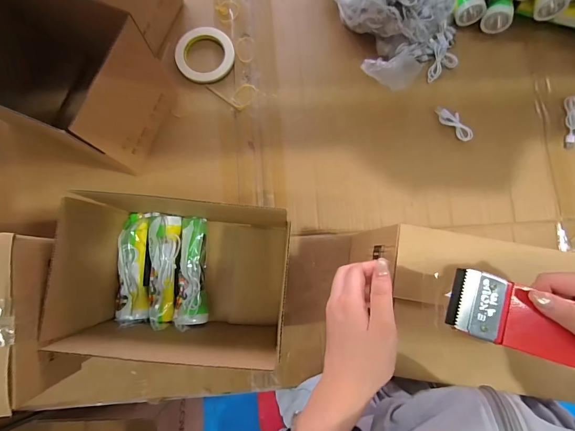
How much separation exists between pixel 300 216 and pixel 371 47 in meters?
0.362

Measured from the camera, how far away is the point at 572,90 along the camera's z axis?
2.040 feet

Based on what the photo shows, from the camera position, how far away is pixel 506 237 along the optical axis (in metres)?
0.592

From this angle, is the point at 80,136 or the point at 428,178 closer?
the point at 80,136

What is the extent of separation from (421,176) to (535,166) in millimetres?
224

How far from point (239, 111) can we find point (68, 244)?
0.355 metres

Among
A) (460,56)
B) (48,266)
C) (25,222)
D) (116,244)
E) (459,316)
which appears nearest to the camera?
(459,316)

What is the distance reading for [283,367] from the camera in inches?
20.87

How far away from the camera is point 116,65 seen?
408mm

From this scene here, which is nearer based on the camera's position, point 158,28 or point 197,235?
point 197,235

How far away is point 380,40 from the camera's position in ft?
1.974

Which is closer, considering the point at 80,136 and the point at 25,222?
the point at 80,136

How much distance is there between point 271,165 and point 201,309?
27.5 cm

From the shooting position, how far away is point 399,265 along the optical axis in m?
0.366

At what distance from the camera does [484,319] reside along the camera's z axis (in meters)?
0.261

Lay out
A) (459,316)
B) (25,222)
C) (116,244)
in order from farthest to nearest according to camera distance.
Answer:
(25,222), (116,244), (459,316)

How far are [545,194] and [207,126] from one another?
0.647 meters

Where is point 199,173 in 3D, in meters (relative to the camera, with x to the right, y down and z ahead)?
(-0.159, -0.077, 0.571)

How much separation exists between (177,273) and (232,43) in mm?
446

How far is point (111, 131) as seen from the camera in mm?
453

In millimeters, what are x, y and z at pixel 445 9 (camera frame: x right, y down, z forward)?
(310, -404, 616)

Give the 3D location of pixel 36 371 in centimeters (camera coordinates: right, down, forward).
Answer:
(-27.0, 16.7, 33.7)

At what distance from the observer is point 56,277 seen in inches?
14.42
